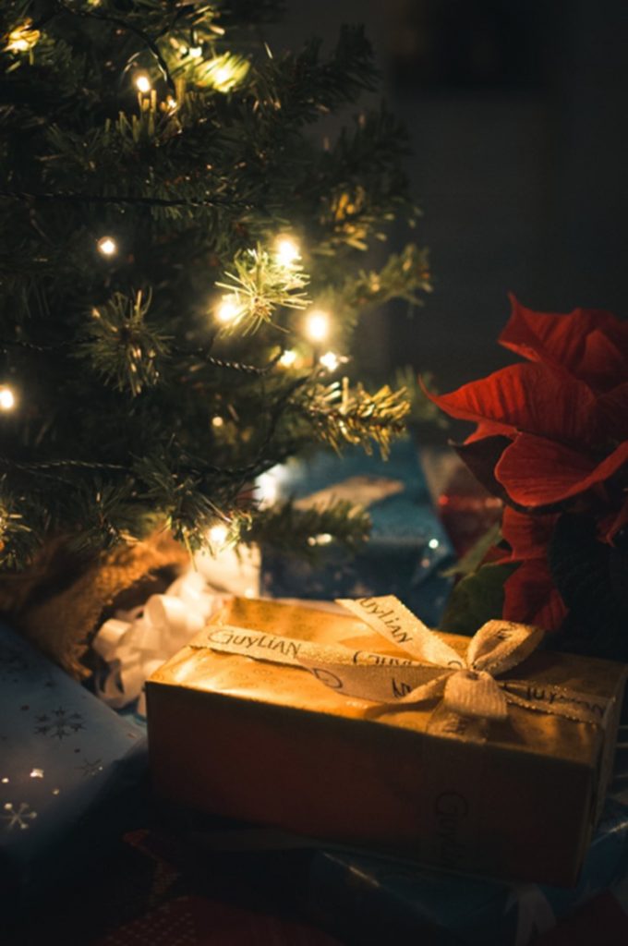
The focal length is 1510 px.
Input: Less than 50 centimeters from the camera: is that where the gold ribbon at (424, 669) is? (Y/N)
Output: N
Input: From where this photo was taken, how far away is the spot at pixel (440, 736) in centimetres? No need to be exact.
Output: Approx. 64 centimeters
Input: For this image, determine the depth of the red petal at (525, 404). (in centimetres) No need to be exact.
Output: Approx. 73 centimeters
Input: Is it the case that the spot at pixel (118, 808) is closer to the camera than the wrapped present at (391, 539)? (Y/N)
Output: Y
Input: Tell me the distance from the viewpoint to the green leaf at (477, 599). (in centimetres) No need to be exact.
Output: Approx. 76 centimeters
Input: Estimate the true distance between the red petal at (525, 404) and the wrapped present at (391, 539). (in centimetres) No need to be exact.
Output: Approx. 21 centimeters
